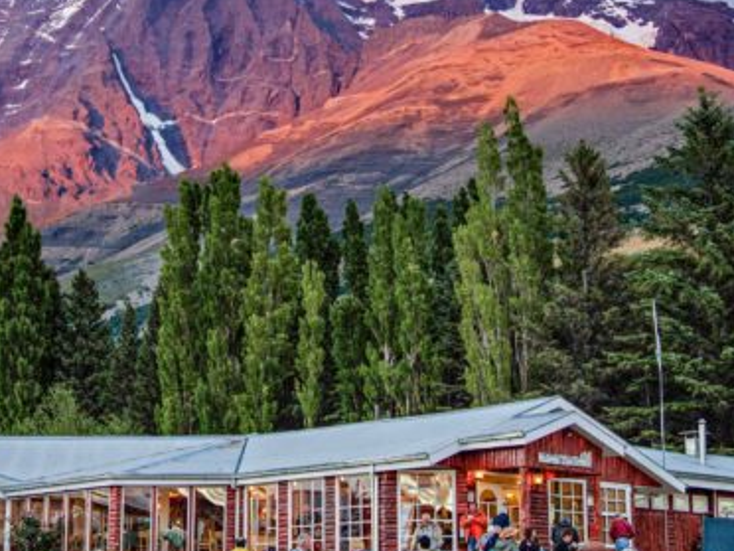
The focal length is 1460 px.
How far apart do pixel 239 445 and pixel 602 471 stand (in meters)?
13.0

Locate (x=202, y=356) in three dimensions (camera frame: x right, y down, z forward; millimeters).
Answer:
(-6748, 3317, 59913)

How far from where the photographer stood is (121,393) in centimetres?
7739

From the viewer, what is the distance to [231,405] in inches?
2274

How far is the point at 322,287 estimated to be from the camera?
59.5 meters

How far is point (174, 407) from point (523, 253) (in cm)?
1532

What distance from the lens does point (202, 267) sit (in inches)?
2426

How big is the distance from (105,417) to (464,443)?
39.8 m

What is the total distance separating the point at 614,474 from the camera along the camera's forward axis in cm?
3759

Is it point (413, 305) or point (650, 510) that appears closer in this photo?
point (650, 510)

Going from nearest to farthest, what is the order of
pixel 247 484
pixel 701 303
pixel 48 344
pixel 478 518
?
pixel 478 518 < pixel 247 484 < pixel 701 303 < pixel 48 344

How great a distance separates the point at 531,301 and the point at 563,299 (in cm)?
117

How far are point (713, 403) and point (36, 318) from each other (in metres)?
31.1

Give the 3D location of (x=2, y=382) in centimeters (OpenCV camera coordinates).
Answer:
(-1618, 476, 6459)

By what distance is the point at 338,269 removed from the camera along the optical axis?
236 feet

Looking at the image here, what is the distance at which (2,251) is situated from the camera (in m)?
68.0

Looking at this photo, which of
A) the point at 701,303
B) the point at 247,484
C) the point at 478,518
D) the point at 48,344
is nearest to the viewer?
the point at 478,518

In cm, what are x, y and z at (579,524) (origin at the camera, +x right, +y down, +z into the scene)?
(516, 605, 3648)

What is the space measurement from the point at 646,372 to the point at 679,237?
17.9 ft

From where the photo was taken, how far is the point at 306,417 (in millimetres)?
57785

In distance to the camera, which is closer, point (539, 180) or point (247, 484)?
point (247, 484)

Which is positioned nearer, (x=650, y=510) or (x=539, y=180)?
(x=650, y=510)

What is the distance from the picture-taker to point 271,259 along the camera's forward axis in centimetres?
6073
